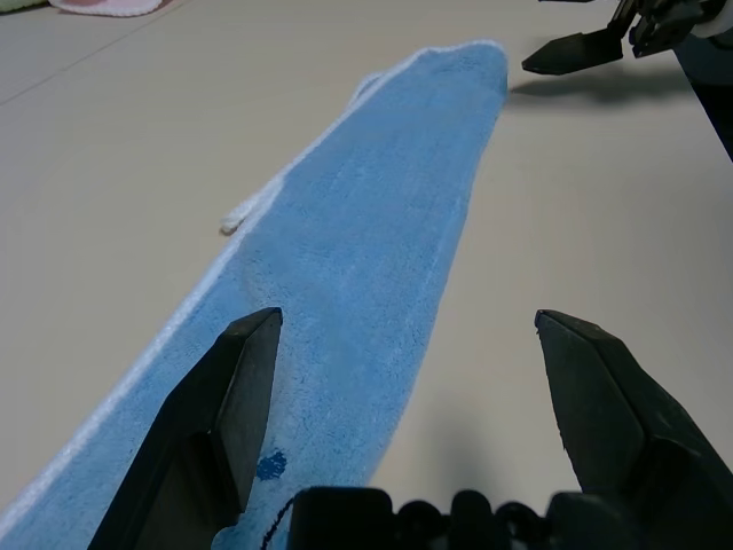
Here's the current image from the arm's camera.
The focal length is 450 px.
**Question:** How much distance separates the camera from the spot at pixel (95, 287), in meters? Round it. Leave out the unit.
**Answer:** 0.23

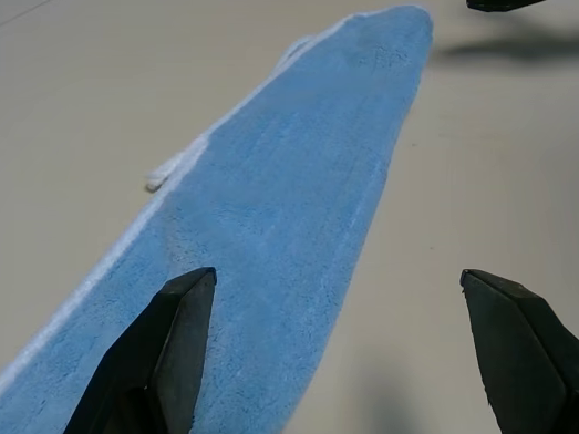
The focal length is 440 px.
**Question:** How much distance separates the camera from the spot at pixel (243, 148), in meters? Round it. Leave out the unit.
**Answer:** 0.27

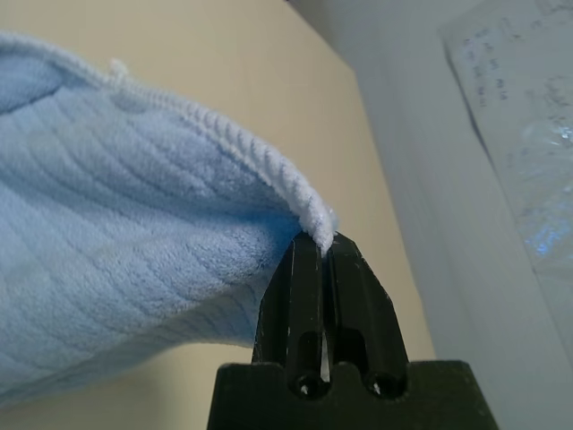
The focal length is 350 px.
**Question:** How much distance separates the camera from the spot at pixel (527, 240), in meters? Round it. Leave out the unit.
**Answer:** 1.02

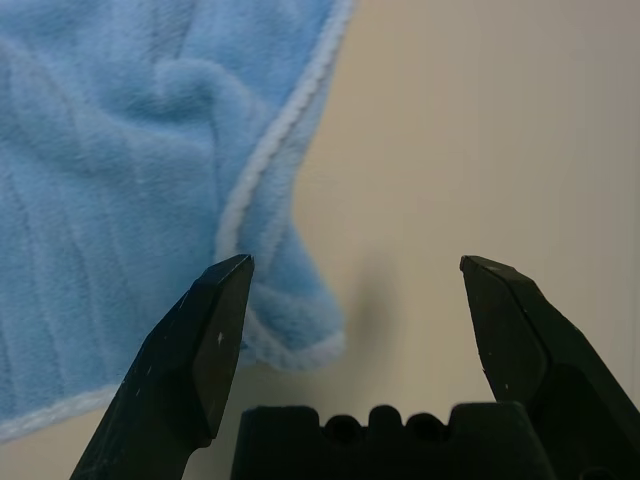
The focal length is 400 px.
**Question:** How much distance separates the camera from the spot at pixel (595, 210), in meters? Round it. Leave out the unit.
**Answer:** 0.31

